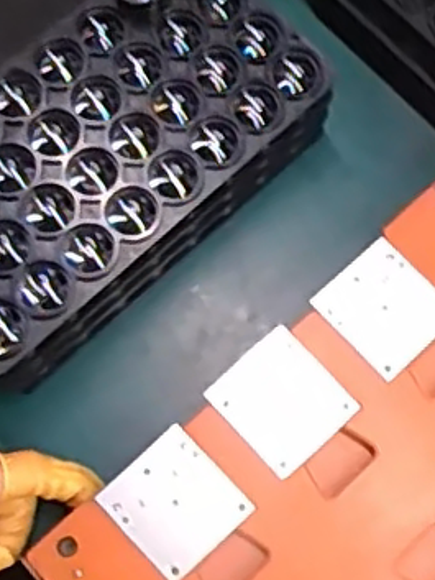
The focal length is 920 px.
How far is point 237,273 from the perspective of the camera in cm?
43.4

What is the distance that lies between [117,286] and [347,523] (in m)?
0.134

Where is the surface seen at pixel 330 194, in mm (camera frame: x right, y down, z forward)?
(54, -45, 441)

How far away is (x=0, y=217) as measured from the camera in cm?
38.0

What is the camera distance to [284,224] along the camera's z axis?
0.438 metres

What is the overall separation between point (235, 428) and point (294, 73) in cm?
15.4

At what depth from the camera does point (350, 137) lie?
1.476ft

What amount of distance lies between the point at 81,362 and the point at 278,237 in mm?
109

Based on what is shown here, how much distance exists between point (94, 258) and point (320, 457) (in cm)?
12.2

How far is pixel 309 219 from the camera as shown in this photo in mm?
438

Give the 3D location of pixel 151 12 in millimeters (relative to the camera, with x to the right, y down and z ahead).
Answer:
(-28, -118, 402)

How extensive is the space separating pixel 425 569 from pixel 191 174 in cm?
18.7

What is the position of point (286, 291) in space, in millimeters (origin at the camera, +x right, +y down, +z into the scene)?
(33, 1, 432)

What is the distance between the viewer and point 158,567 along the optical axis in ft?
1.180

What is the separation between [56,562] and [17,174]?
0.516 ft

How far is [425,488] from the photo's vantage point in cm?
36.8

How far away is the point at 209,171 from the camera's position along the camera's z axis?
0.385 meters

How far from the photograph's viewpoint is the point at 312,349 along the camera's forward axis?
15.14 inches
